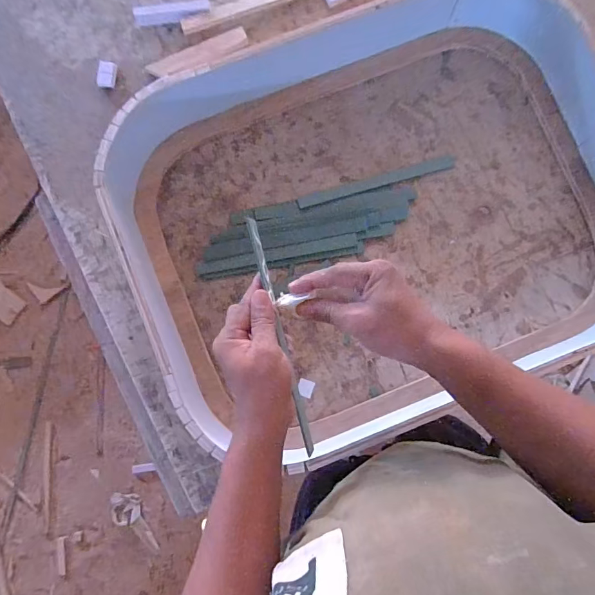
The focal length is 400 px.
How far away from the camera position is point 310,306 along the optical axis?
397 millimetres

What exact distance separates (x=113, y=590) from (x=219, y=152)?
144.9 centimetres

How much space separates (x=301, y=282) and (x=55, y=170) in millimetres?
491

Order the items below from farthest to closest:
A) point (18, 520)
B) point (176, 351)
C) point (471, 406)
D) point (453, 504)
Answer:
1. point (18, 520)
2. point (176, 351)
3. point (471, 406)
4. point (453, 504)

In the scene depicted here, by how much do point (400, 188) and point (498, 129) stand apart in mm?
180

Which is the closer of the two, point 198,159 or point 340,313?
point 340,313

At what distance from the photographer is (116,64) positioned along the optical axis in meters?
0.674

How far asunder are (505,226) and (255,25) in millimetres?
503

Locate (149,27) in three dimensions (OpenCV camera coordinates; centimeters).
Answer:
(-22.9, -42.0, 67.9)

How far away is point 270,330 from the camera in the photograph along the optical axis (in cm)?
38.1

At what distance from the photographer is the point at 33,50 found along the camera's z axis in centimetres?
68.8

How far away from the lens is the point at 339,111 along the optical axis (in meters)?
0.655

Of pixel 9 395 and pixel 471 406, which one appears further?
pixel 9 395

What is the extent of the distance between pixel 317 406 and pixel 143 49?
24.53 inches

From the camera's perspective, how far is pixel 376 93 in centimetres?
65.4

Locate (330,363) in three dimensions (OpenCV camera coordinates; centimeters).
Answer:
(5.2, 10.2, 60.0)

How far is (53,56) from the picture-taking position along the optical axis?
68.5 cm

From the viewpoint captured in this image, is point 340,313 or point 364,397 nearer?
point 340,313

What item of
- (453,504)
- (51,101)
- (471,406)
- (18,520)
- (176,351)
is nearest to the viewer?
(453,504)

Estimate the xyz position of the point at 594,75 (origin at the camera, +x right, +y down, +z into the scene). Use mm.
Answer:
(402, -297, 547)

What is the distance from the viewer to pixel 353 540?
0.292 m

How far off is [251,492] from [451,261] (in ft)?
1.460

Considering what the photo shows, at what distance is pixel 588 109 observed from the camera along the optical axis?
573 mm
